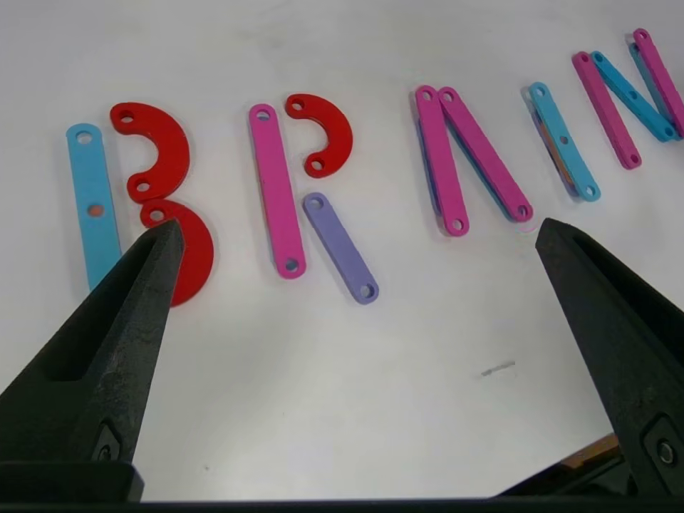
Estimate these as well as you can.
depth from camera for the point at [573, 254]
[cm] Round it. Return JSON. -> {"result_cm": 11}
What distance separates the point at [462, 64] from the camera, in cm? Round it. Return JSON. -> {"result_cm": 42}
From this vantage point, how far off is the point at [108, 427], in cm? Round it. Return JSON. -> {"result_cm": 8}
